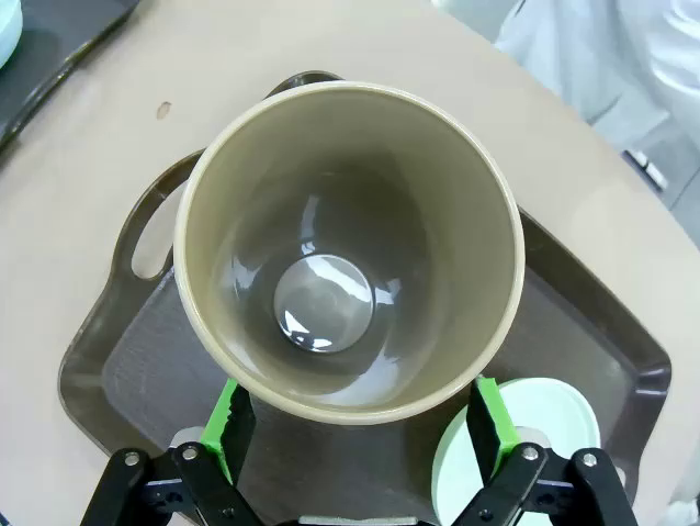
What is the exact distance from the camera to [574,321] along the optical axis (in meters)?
0.270

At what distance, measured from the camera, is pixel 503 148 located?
295 millimetres

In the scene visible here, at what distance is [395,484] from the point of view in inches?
9.14

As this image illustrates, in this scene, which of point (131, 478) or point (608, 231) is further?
point (608, 231)

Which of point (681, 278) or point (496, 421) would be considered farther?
point (681, 278)

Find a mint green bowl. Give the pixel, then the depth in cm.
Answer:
(560, 412), 20.9 cm

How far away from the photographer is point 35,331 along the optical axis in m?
0.223

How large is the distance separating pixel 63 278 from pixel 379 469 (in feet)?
0.840

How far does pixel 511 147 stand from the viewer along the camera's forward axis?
29.7cm

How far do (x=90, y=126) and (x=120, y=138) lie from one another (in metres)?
0.035

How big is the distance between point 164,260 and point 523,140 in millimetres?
292

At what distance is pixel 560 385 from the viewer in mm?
201

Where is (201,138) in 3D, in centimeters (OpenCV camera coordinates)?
(-10.7, -9.0, 26.5)

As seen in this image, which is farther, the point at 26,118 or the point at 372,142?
the point at 26,118

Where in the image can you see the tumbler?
(350, 253)

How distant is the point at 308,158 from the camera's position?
12.6cm

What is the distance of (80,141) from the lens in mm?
253

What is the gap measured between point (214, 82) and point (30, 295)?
0.216m

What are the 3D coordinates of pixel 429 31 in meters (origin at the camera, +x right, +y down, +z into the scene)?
(0.071, -0.208, 0.311)
